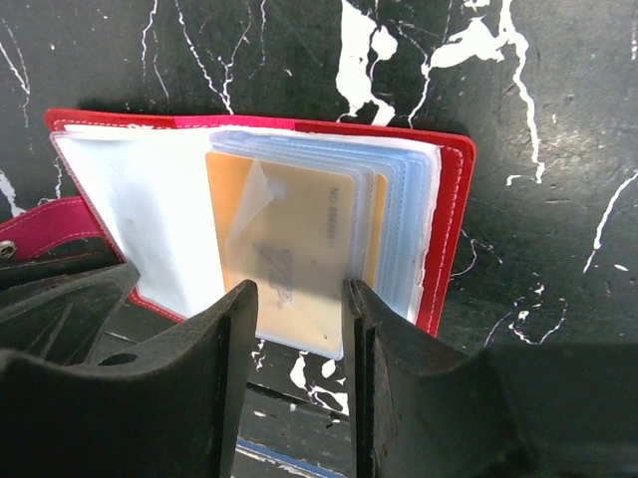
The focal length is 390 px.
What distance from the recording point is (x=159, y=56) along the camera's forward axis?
5.25 inches

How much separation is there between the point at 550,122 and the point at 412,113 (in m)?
0.04

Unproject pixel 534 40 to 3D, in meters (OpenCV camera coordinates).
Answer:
(0.057, -0.054, 0.103)

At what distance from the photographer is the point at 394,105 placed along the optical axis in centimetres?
12.2

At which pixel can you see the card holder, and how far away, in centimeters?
(454,239), 14.0 centimeters

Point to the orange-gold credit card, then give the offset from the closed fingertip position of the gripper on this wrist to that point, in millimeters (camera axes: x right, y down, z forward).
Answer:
(299, 234), offset (1, -20, -4)

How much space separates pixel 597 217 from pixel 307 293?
0.344 ft

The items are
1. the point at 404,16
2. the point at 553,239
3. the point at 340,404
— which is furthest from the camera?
the point at 340,404

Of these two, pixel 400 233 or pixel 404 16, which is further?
pixel 400 233

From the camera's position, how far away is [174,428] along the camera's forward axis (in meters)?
0.06

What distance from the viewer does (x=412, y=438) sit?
0.196 ft

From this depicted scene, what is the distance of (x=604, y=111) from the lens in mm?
108

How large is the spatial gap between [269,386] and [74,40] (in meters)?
0.19

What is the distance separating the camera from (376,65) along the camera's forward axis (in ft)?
0.38

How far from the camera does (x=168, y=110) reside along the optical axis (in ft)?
0.47

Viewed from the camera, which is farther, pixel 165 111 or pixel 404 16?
pixel 165 111

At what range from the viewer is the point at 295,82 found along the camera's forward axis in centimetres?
12.6

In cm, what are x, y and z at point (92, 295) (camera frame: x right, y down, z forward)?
(-9.8, 2.3, 16.7)

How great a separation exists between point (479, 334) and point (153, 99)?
0.16m
